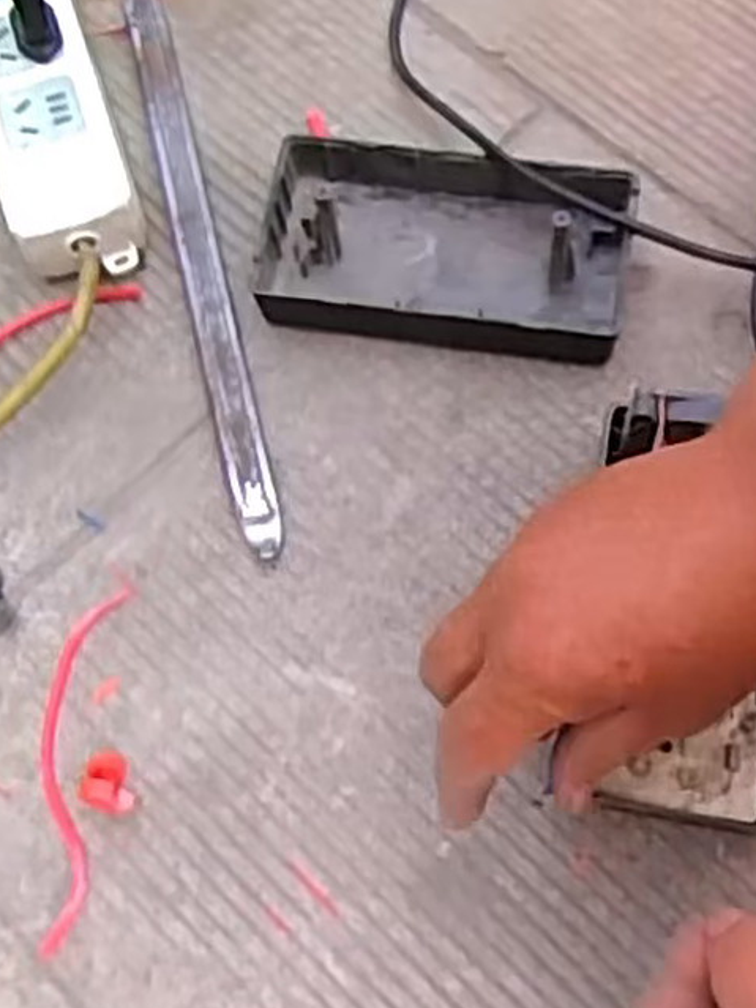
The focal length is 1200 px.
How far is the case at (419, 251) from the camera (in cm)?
50.5
